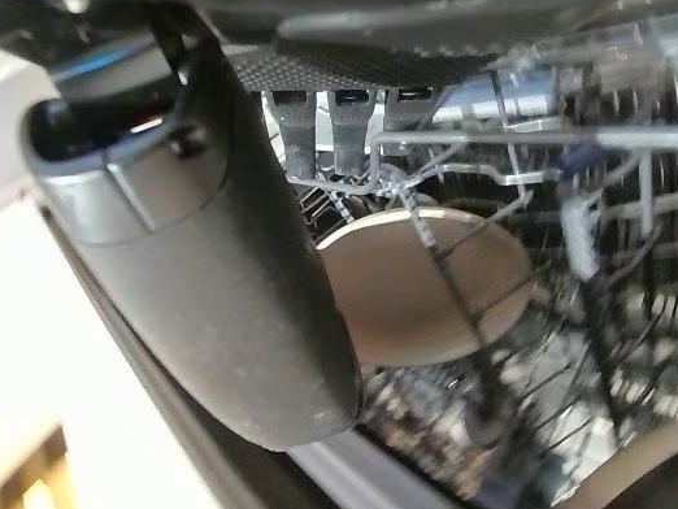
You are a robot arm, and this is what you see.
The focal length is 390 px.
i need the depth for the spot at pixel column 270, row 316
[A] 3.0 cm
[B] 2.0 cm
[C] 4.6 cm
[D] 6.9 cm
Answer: D
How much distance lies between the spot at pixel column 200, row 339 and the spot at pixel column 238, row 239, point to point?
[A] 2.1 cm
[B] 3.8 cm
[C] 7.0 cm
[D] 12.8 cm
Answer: A
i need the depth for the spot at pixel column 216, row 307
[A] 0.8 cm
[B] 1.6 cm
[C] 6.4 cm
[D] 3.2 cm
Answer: C
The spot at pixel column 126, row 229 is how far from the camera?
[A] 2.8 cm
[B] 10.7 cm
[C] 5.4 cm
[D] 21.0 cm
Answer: C
